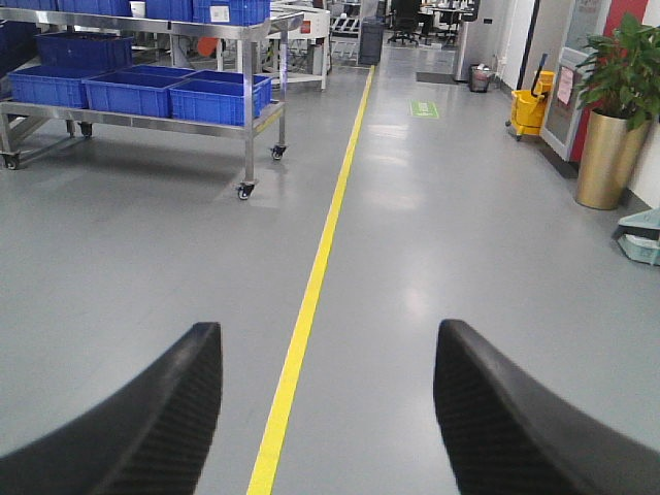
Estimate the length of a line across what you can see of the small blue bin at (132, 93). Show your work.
True size ≈ 46.3 cm
Endpoints: (86, 88), (169, 97)
Size in pixels = √((169 − 86)² + (97 − 88)²) = 83 px
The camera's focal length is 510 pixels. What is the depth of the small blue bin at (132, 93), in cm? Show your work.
Distance from the camera = focal length × true size / size in pixels = 510 × 46.3 / 83 = 284.5 cm
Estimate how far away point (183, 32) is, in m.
2.484
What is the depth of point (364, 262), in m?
2.315
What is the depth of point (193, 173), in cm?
315.4
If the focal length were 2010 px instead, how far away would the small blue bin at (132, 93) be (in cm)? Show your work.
Distance from the camera = focal length × true size / size in pixels = 2010 × 46.3 / 83 = 1121.2 cm
